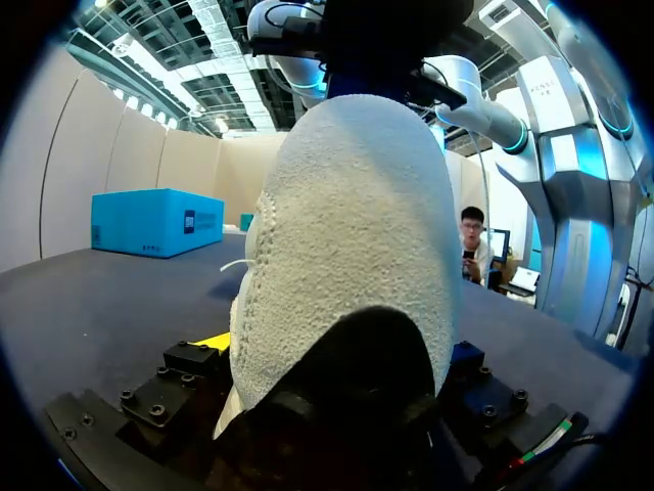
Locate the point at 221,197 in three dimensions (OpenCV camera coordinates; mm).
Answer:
(-1337, -673, 2493)

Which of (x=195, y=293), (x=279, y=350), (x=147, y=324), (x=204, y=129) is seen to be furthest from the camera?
(x=204, y=129)

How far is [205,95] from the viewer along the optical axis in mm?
3786

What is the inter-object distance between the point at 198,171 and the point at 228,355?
2.85 m

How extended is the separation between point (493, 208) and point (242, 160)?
136.28 inches

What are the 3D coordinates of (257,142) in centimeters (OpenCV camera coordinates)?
(-85.1, -133.8, 235.8)

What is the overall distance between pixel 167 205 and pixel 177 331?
32.0 centimetres

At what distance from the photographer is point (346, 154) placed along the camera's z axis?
0.221 feet

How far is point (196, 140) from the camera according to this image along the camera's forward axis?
6.861ft

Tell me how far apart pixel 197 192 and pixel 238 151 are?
0.73 meters

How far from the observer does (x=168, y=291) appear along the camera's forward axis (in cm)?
20.6

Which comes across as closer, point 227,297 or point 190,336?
point 190,336

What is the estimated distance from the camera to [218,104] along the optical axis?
4.31 metres

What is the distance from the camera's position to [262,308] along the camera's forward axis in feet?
0.21

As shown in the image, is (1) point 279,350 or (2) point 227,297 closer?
(1) point 279,350

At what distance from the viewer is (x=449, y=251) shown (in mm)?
67

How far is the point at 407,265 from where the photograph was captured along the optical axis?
62mm

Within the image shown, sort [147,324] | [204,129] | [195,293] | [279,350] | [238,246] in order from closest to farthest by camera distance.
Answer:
[279,350]
[147,324]
[195,293]
[238,246]
[204,129]

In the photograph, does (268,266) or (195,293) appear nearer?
(268,266)

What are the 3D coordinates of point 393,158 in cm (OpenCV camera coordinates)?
(2.4, -3.2, 6.8)

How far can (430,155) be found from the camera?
71 millimetres

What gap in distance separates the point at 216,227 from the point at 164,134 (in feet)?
7.19

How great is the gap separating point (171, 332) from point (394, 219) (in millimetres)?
173
